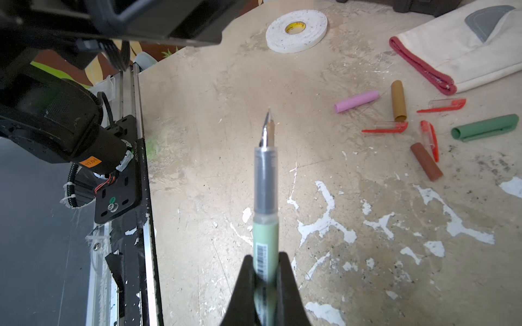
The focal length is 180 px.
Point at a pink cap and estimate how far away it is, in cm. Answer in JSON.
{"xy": [356, 102], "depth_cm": 25.4}
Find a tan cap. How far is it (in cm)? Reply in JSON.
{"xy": [398, 100], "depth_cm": 23.4}
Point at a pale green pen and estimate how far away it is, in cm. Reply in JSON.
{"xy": [264, 231], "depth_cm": 7.7}
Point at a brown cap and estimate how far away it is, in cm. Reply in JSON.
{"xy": [426, 165], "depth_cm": 19.8}
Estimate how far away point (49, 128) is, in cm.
20.8
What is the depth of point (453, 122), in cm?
21.9
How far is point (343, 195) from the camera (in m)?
0.213
